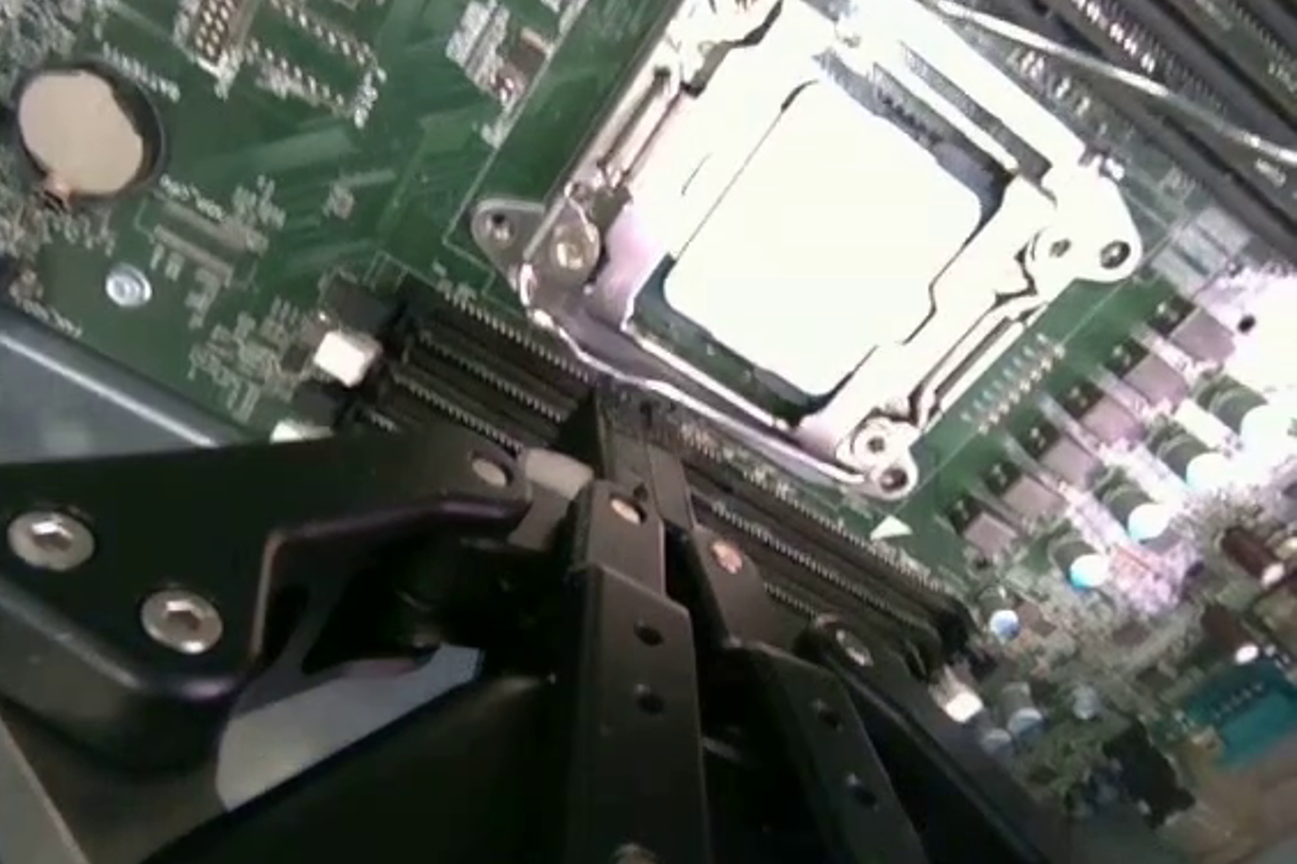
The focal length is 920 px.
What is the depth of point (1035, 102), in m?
0.15
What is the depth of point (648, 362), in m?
0.17
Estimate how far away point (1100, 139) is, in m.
0.15
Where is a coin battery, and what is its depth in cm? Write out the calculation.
Location: (79, 130)
Edges: (27, 155), (148, 100)
Size in the image = sqrt((148 - 27)^2 + (155 - 100)^2) = 133 px
Real size ≈ 2.3 cm
Depth = focal length * real size / size in the image = 920 * 2.3 / 133 = 15.9 cm
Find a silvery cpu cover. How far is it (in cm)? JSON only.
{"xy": [570, 247], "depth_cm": 15.7}
